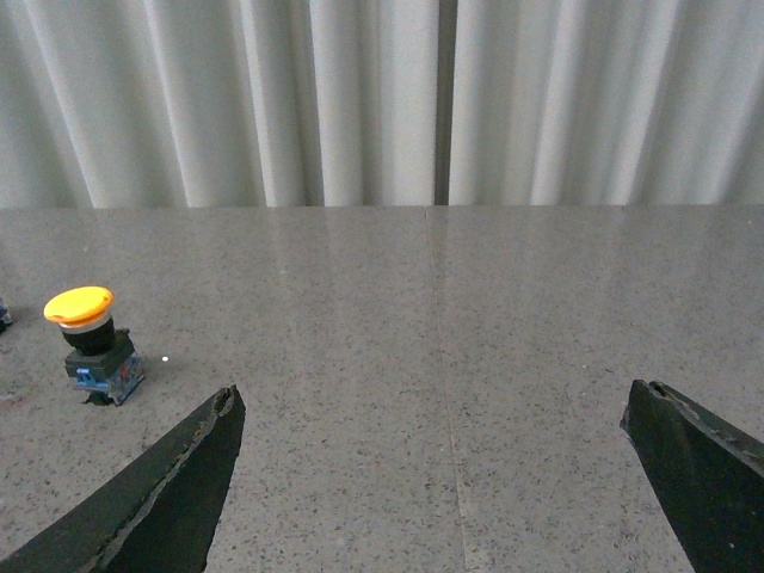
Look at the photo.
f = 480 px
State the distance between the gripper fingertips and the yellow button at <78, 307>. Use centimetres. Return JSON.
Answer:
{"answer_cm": 28.2}
